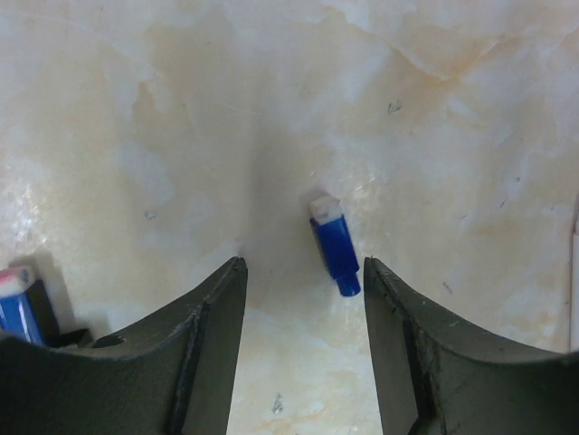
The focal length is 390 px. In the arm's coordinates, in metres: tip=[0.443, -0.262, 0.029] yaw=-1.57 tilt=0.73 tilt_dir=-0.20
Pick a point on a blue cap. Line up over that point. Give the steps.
Blue cap: at (349, 285)
Spot straight below the gripper: (300, 261)
Gap right in the picture ≈ 0.018 m
Gap up in the picture ≈ -0.009 m
Picture right, in the arm's axes = (cos(yaw), sin(yaw)) = (cos(-1.57), sin(-1.57)) = (0.001, -1.000)
Picture up, in the arm's axes = (-sin(yaw), cos(yaw)) = (1.000, 0.001)
Move = gap right × picture right + gap up × picture up = 0.018 × (0.001, -1.000) + (-0.009) × (1.000, 0.001) = (-0.009, -0.018) m
New position = tip + move = (0.443, -0.262) + (-0.009, -0.018) = (0.434, -0.280) m
Distance to move = √((-0.009)² + (-0.018)²) = 0.02012 m
Lined up to begin with (within 0.02 m)? 0.02012 ≥ 0.02, so no
